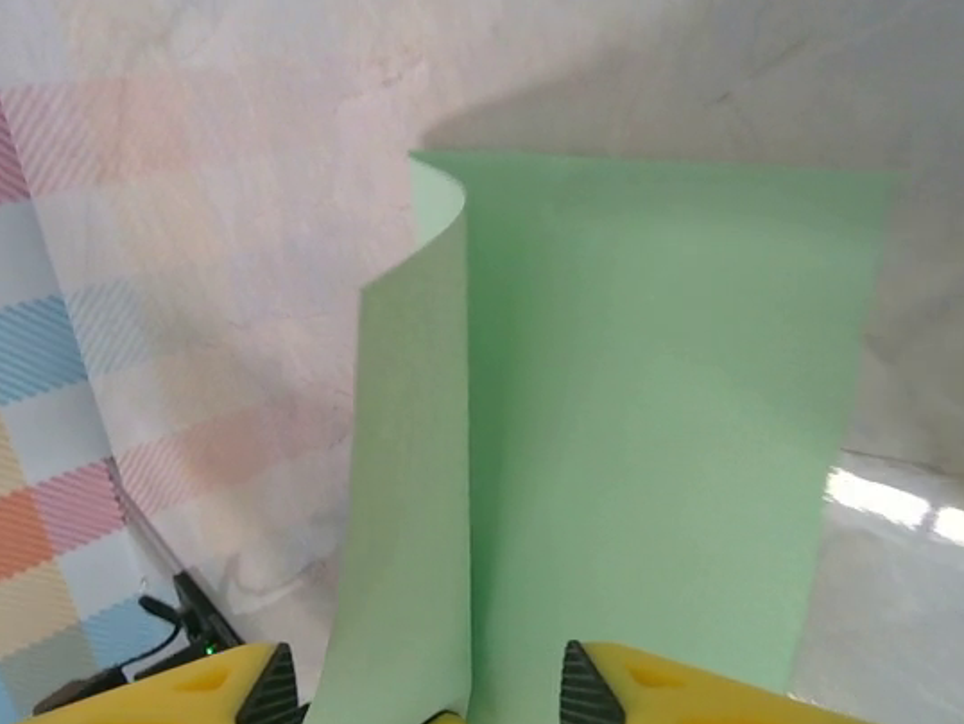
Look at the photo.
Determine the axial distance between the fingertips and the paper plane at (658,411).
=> 4.7 centimetres
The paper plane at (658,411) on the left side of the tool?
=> nope
